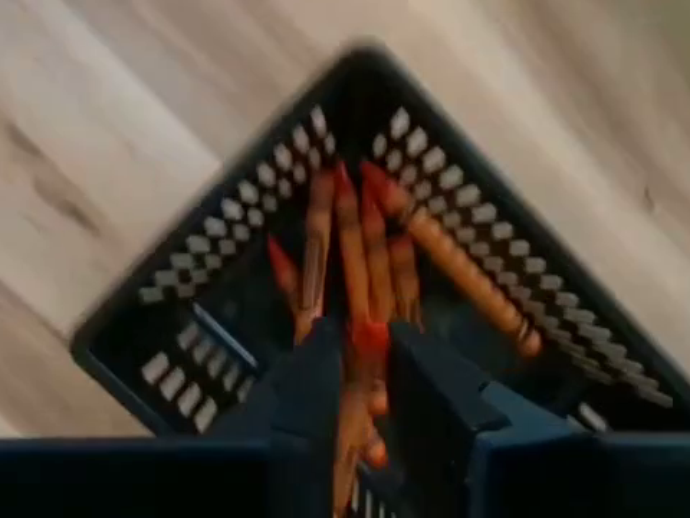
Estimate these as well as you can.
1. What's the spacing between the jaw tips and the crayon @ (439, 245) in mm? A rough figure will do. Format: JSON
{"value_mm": 61}
